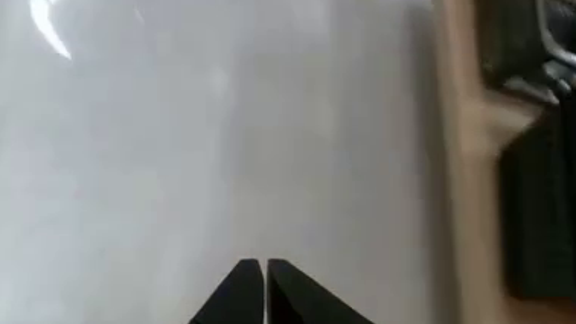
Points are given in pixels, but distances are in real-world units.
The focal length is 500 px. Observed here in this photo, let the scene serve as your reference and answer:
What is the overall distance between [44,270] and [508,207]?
243mm

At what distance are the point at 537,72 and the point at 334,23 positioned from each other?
0.127m

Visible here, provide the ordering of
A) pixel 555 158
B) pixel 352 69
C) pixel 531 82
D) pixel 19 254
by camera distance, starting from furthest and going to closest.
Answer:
pixel 352 69 > pixel 531 82 > pixel 555 158 > pixel 19 254

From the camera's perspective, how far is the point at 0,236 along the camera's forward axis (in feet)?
0.708

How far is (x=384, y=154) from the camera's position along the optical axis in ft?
1.073

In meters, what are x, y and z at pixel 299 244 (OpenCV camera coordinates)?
(0.006, 0.047, 0.281)

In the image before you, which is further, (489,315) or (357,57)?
(357,57)

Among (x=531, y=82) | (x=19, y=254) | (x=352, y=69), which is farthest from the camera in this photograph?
(x=352, y=69)

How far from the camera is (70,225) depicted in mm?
231

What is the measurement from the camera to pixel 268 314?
0.298ft

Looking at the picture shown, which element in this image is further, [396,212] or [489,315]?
[396,212]

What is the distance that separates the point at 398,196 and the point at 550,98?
0.100 meters

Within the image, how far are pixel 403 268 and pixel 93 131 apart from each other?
195mm

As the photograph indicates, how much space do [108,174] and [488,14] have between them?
0.242 metres

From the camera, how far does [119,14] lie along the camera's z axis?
11.13 inches

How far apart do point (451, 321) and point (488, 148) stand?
0.105 meters

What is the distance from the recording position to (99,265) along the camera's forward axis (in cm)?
23.0

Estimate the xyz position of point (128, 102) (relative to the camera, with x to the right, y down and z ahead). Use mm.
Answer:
(-87, -32, 266)

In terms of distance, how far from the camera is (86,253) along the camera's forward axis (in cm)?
22.9

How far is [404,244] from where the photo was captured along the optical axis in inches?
12.19

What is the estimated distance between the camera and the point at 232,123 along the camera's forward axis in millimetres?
289

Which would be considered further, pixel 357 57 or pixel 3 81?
pixel 357 57

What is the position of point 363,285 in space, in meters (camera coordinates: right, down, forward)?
(0.043, 0.071, 0.288)
